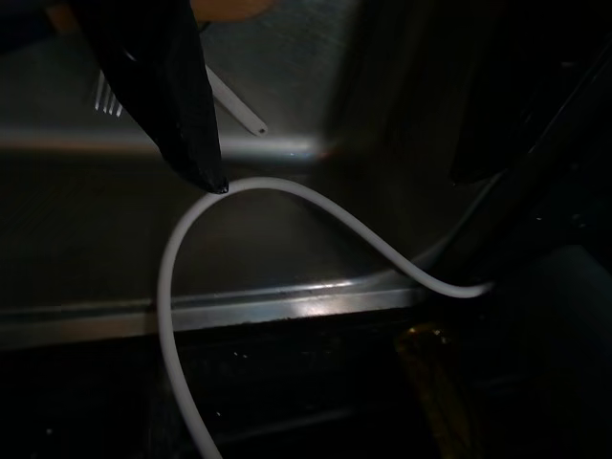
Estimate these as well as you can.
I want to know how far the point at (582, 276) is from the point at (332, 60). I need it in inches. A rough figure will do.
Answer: They're about 12 inches apart.
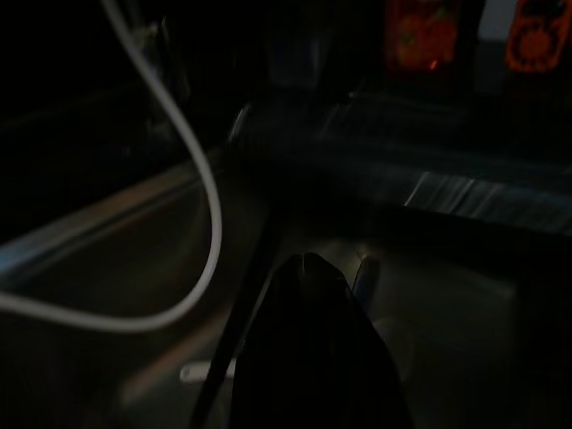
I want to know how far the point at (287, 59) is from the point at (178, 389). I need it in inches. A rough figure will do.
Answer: They're about 17 inches apart.
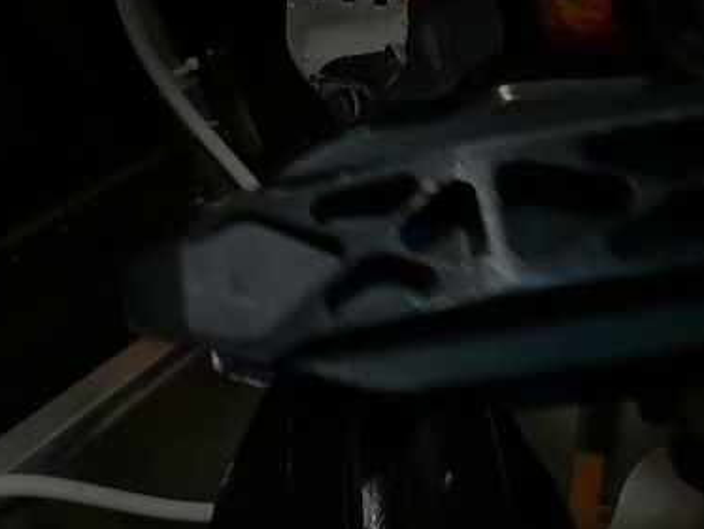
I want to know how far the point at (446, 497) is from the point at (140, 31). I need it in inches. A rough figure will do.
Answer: They're about 14 inches apart.
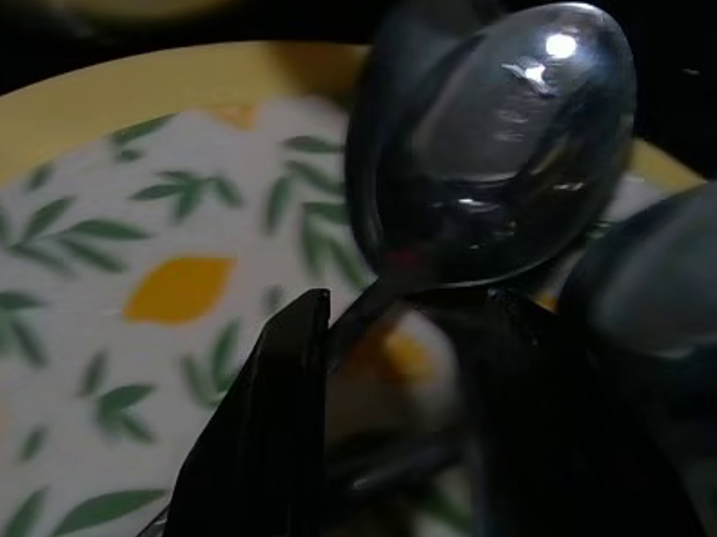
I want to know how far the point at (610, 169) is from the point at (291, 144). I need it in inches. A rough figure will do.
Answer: They're about 3 inches apart.
